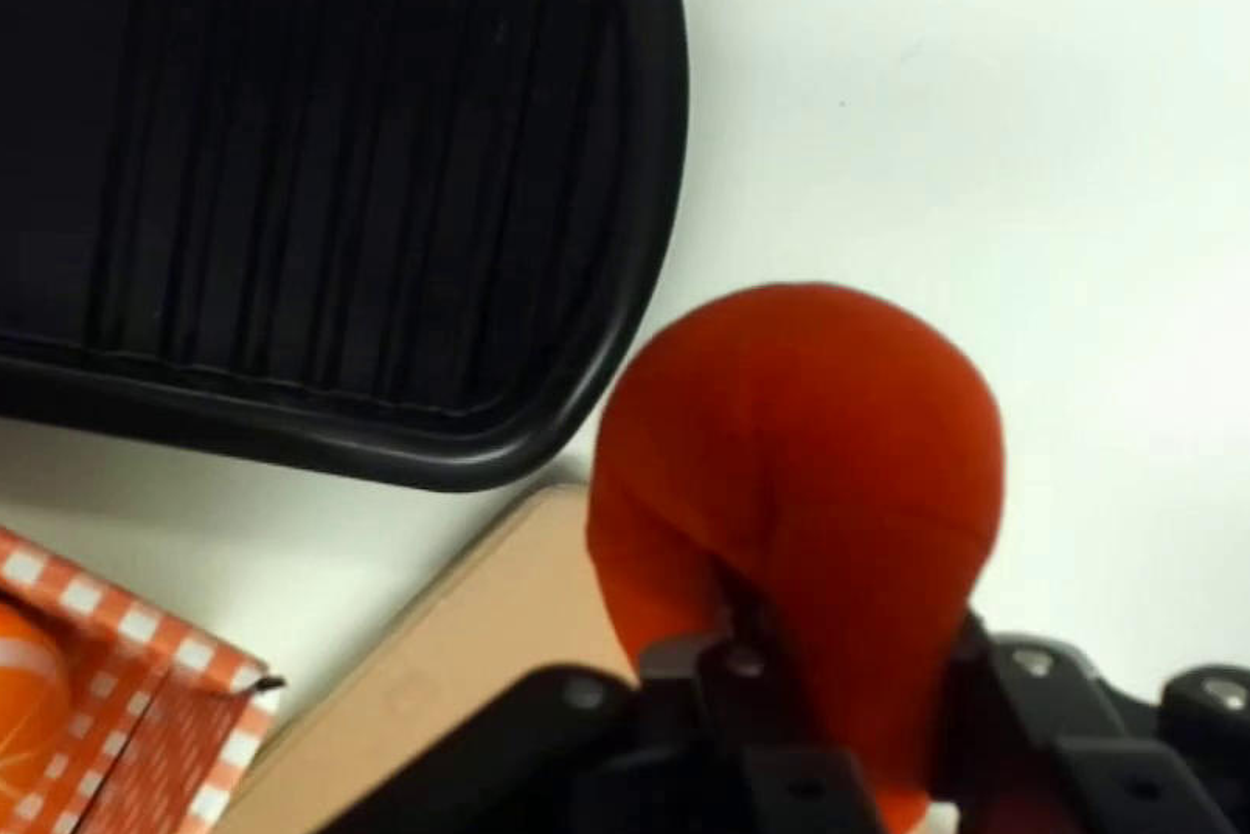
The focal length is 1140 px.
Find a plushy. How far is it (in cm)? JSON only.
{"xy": [812, 443], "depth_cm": 13.8}
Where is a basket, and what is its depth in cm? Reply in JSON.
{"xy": [137, 625], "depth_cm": 20.5}
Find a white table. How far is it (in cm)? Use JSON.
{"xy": [1162, 221], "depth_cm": 30.8}
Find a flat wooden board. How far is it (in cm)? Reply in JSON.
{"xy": [494, 609], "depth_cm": 29.0}
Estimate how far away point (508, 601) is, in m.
0.29
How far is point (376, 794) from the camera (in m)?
0.10
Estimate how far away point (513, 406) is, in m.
0.28
